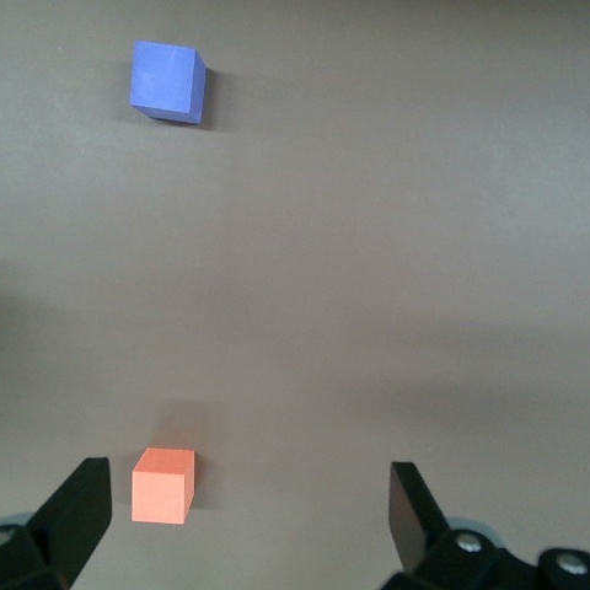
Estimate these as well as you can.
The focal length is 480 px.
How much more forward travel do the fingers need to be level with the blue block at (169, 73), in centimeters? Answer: 32.7 cm
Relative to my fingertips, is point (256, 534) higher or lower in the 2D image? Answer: lower
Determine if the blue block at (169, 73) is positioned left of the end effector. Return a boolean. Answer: true
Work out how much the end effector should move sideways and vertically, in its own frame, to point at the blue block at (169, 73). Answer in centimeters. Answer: left 10.0 cm / up 24.1 cm
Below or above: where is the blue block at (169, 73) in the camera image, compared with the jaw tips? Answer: above
